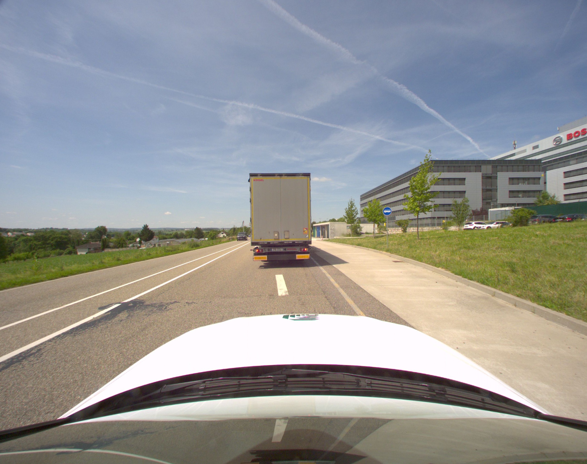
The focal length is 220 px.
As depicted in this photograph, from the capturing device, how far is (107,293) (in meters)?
5.97

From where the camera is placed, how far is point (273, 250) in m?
9.29

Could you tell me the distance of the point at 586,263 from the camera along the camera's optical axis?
5564mm

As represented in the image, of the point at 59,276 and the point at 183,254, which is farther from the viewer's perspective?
the point at 183,254

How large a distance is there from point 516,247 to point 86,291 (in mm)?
14812

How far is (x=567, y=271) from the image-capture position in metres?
5.05

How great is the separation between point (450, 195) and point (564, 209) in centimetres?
3549

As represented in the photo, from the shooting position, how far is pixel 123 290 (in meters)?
6.17

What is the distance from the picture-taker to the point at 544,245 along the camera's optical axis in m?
8.42

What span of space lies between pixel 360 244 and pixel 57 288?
724 inches

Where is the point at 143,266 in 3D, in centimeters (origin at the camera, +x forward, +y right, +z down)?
(1157, -813, 185)

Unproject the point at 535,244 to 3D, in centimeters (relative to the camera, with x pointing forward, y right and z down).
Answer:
(859, 929, 55)

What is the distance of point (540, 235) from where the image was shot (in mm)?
11474

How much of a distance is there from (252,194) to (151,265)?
7.10 meters

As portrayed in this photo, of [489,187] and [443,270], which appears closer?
[443,270]

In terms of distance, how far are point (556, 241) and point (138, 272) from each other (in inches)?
694

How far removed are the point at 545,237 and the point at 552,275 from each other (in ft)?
25.9

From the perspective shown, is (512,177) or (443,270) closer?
(443,270)

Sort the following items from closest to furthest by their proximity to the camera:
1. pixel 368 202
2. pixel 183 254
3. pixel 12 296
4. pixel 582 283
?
pixel 582 283 < pixel 12 296 < pixel 183 254 < pixel 368 202

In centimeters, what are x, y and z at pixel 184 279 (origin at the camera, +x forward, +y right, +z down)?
(740, -381, 163)

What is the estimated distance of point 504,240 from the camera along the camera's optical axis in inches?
418

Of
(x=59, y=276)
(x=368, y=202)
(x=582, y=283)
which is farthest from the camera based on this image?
(x=368, y=202)

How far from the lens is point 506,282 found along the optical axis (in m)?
5.15
